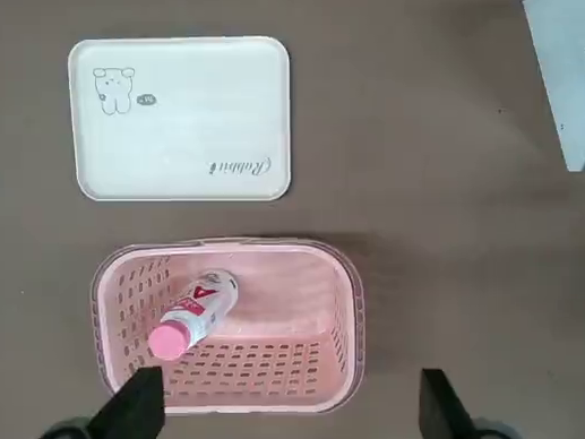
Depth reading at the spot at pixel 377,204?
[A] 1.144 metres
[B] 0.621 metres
B
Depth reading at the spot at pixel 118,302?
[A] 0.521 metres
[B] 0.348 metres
A
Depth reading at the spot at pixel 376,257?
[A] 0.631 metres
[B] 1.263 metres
A
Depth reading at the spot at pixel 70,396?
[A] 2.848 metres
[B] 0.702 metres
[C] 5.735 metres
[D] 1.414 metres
B
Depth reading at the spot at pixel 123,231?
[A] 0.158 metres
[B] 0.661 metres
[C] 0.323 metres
B
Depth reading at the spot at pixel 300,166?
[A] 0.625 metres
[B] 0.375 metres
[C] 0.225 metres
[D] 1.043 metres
A
